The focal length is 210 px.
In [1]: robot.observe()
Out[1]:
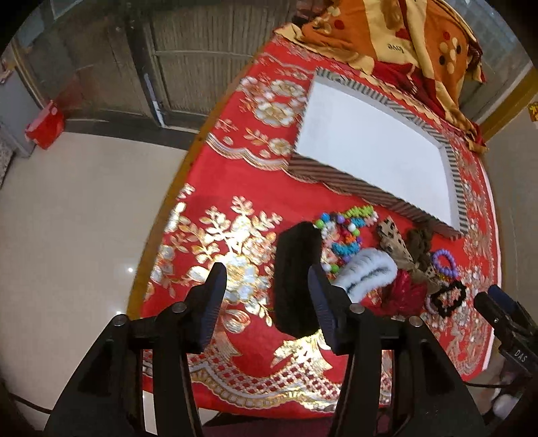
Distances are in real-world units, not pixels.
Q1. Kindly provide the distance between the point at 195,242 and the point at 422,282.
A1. 28.2 centimeters.

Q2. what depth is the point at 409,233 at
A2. 23.5 centimeters.

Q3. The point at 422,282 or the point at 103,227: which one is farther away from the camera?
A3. The point at 103,227.

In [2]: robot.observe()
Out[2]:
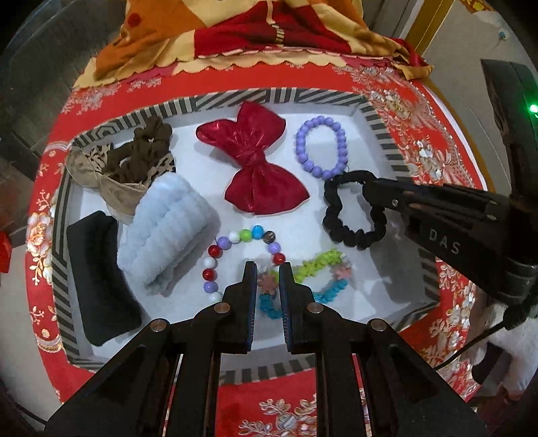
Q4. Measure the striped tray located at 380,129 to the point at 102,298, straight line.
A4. 28.9 centimeters.

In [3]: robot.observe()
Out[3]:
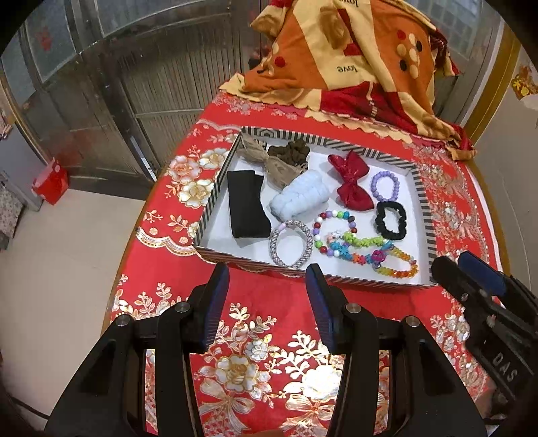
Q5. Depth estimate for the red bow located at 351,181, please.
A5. 29.8 centimeters.

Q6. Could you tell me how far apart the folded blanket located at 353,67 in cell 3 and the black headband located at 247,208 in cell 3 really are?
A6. 48.9 centimeters.

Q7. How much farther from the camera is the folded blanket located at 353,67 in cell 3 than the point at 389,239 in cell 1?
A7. 19.7 centimeters.

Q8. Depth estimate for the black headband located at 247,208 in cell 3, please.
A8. 25.7 centimeters.

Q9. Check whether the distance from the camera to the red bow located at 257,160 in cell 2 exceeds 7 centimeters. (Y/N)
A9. Y.

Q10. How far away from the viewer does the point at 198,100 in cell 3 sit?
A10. 76.8 centimeters.

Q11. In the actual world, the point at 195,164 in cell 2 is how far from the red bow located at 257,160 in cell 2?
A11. 5.9 centimeters.

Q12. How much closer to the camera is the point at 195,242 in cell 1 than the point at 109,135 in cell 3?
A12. 67.8 centimeters.

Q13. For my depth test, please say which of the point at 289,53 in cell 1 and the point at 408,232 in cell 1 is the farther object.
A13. The point at 289,53 in cell 1.

